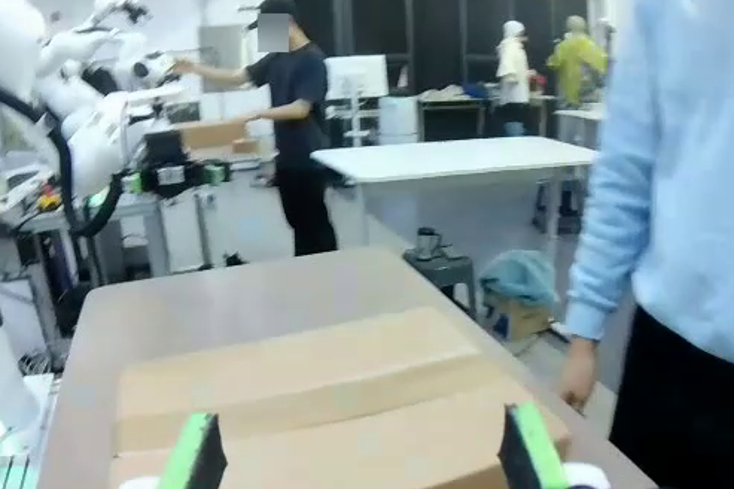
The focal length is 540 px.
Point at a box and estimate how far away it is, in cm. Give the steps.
Location: (517, 322)
Endpoints: (510, 340), (520, 301)
Span in pixels = sqrt((520 - 510)^2 + (340 - 301)^2) = 40 px
Actual span: about 18.2 cm
Distance = focal length * actual span / span in pixels = 540 * 18.2 / 40 = 245.7 cm
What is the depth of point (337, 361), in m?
0.509
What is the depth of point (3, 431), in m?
0.695
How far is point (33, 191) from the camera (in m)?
2.189
